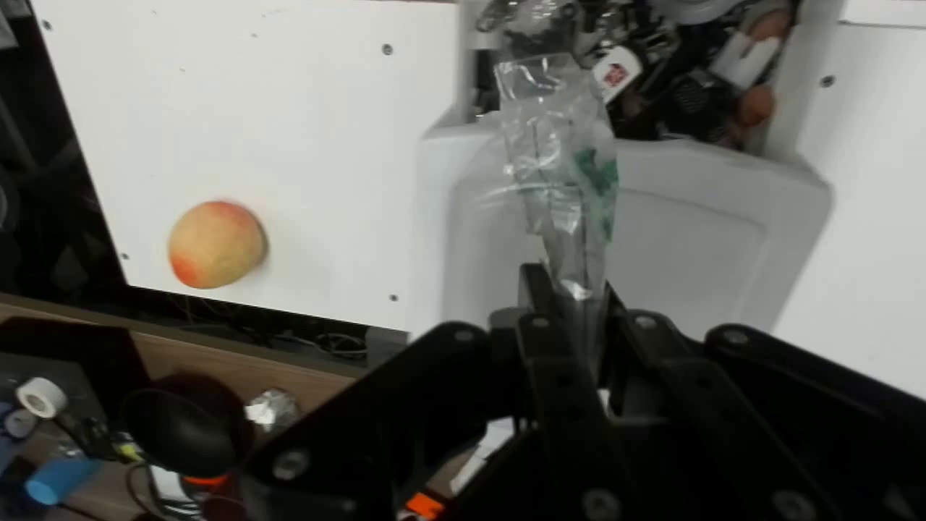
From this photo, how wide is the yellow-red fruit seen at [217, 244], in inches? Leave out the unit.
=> 3.2
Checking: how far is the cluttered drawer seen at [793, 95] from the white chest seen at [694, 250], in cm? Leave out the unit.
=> 19.1
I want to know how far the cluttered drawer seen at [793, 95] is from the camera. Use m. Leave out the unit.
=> 0.348
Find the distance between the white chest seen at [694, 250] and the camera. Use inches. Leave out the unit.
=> 9.3
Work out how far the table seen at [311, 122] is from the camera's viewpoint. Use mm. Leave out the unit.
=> 430
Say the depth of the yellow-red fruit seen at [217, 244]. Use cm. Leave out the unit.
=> 44.2
